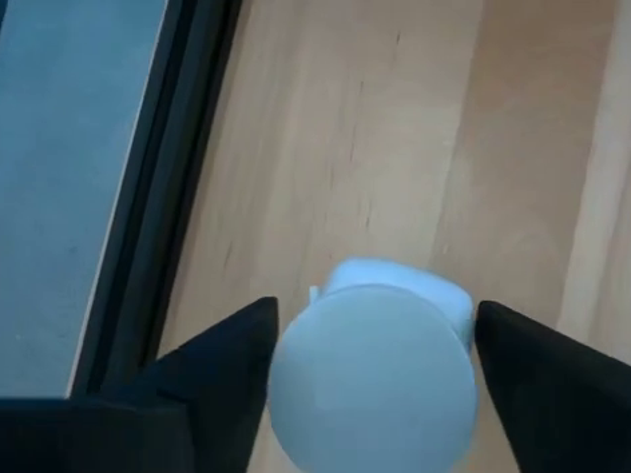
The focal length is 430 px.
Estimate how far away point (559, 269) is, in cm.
15.1
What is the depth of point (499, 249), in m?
0.155
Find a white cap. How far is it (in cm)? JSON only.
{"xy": [369, 374], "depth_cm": 7.9}
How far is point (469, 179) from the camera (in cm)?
15.8
